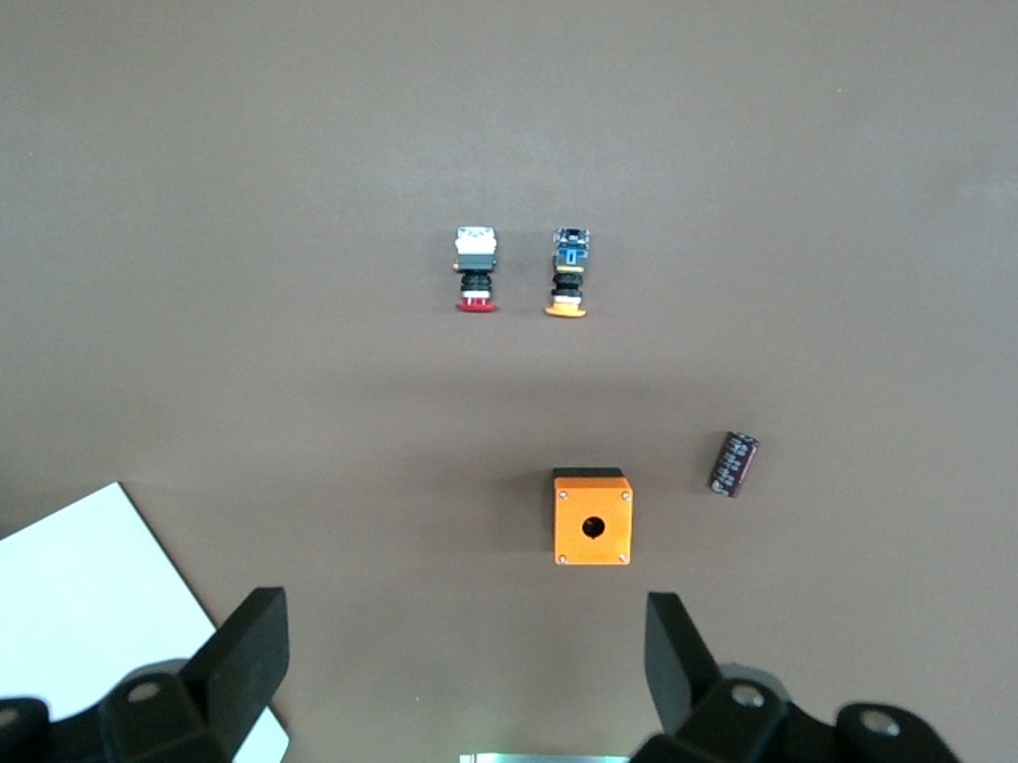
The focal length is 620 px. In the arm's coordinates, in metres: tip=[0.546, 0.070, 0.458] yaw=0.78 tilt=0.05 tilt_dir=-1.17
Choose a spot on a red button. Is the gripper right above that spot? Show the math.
Red button: at (476, 274)
Going straight down, the gripper lands at: (506, 369)
Offset right in the image ≈ -0.026 m
Offset up in the image ≈ 0.095 m
Image right, in the arm's axes = (cos(yaw), sin(yaw)) = (cos(0.78), sin(0.78)) = (0.711, 0.703)
Image up, in the arm's axes = (-sin(yaw), cos(yaw)) = (-0.703, 0.711)
Move = offset right · image right + offset up · image up = -0.026 · (0.711, 0.703) + 0.095 · (-0.703, 0.711) = (-0.085, 0.049) m
Goal = tip + move = (0.546, 0.070) + (-0.085, 0.049) = (0.461, 0.119) m
Distance to move = √((-0.085)² + 0.049²) = 0.098 m
Lined up (within 0.02 m)? 0.098 ≥ 0.02, so no
